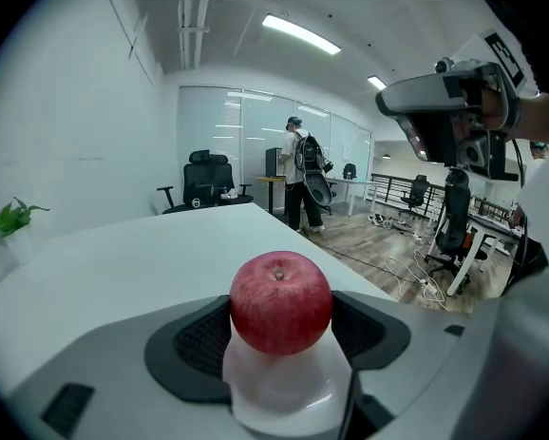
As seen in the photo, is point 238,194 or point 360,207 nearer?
point 238,194

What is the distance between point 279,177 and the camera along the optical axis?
2.311 m

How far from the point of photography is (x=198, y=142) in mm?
2128

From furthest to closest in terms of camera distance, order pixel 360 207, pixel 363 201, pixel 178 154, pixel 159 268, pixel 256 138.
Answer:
pixel 363 201, pixel 360 207, pixel 256 138, pixel 178 154, pixel 159 268

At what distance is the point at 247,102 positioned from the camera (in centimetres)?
219.2

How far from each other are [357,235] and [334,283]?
2.234 metres

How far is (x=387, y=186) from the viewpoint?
414.0 centimetres

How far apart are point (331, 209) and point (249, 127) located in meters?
2.546

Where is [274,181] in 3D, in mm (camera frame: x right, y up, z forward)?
(-8, 587, 2111)

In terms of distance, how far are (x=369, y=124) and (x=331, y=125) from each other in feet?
6.341

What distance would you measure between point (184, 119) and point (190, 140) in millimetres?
373

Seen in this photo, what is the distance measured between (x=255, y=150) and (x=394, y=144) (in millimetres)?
4584

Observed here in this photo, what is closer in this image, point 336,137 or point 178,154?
point 178,154

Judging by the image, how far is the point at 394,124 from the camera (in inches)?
128.30

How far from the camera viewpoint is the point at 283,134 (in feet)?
8.879

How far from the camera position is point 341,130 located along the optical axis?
10.766ft

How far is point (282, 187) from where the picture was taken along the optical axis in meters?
2.993

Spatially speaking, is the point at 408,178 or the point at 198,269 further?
the point at 408,178

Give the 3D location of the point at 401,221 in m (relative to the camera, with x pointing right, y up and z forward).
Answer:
(2.530, -0.016, 2.287)

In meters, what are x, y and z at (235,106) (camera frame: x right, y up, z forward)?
(-0.708, 2.017, 2.144)

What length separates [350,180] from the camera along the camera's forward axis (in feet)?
9.513

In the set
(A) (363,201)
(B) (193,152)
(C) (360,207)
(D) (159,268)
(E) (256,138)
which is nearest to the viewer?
(D) (159,268)

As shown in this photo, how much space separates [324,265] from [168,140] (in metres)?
2.814
